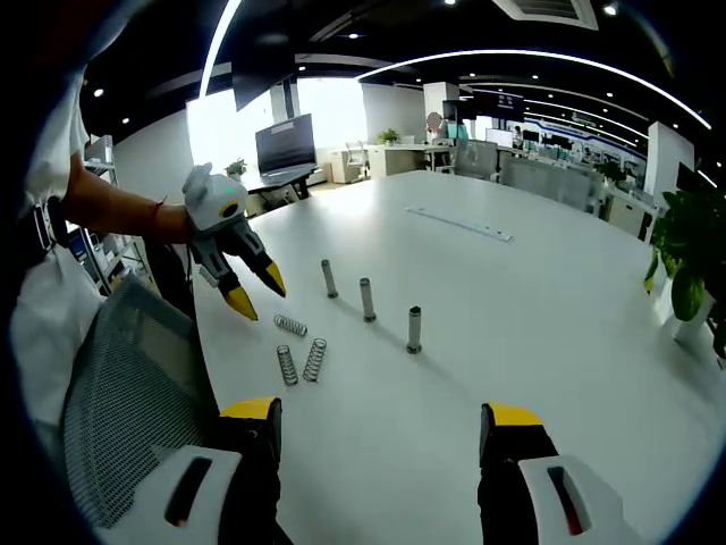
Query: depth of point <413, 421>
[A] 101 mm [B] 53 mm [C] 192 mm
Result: C
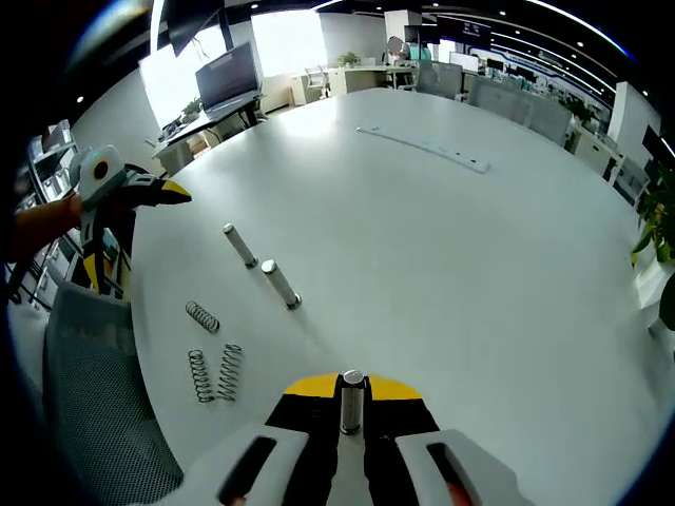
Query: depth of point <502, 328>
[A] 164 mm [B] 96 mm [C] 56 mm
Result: A
